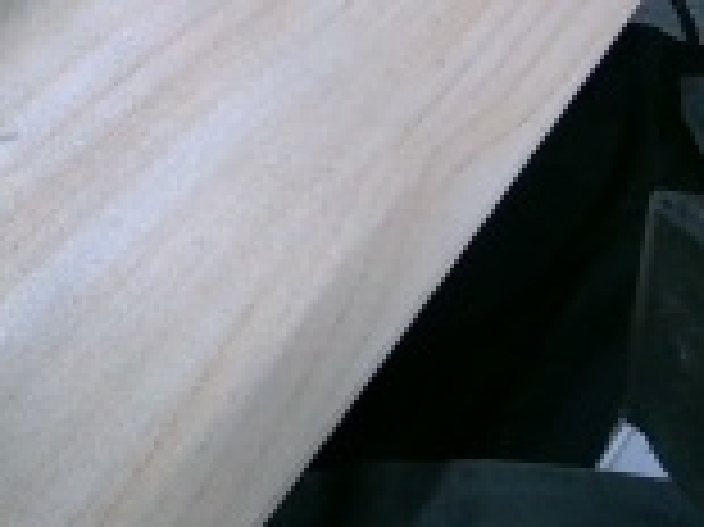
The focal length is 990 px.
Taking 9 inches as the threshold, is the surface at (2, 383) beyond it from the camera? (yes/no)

no

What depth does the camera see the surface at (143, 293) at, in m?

0.127 metres

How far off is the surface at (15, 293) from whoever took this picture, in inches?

4.8 inches

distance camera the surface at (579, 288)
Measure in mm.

241 millimetres

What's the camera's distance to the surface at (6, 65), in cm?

13.4 centimetres

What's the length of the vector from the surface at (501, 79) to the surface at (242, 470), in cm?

7.5 centimetres

